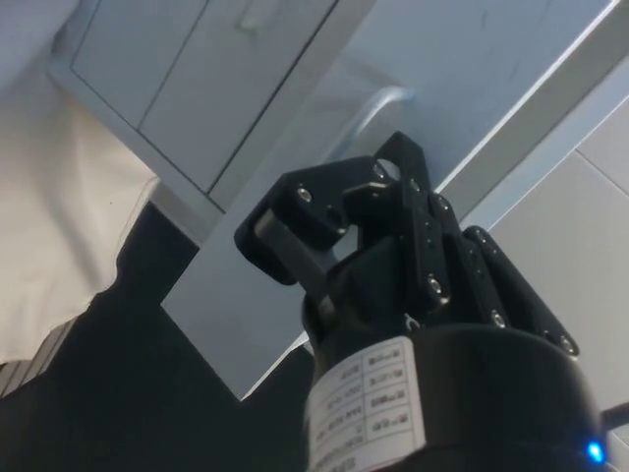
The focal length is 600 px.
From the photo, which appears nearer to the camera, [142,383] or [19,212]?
[19,212]

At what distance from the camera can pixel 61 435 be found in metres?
1.043

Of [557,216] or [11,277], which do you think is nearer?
[11,277]

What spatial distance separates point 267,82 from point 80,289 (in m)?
0.611

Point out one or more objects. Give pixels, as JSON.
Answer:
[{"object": "handle", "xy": [378, 109]}]

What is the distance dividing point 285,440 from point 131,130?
81.4 cm

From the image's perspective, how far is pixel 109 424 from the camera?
107.7cm

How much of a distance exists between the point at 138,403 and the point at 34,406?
17.2 cm

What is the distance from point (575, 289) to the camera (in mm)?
1188

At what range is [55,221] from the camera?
68.3cm

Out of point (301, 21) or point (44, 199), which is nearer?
point (301, 21)

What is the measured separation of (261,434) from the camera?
3.724 feet

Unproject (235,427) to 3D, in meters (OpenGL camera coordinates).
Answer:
(-0.153, -0.342, -1.137)

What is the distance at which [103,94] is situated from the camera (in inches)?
18.72

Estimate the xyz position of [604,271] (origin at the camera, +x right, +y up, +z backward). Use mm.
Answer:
(549, -48, -1148)

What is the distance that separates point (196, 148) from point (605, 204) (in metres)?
0.897

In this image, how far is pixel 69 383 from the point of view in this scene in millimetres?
1088

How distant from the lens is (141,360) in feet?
3.747
